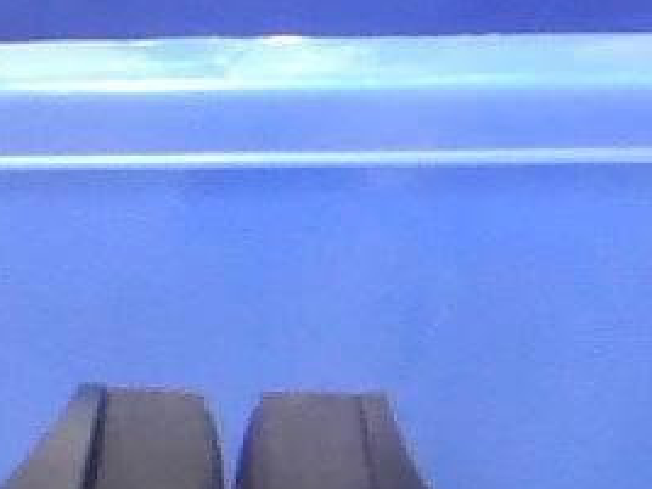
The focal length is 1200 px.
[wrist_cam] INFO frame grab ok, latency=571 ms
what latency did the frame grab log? The logged latency was 571 ms.
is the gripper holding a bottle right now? No, there's no bottle.
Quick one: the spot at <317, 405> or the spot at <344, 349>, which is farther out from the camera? Checking the spot at <344, 349> against the spot at <317, 405>, the farther from the camera turns out to be the spot at <344, 349>.
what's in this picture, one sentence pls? Two dark grey gripper fingers in front of a plain blue surface, with bright pale bands running across the top.
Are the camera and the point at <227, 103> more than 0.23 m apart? no
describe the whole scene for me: Most of the view is a smooth, blue-tinted surface with nothing resting on it. A thin bright line and a wider pale cyan band cross the upper part, with darker blue above them. Two dark grey gripper fingers poke in from the bottom edge with a narrow gap between them.
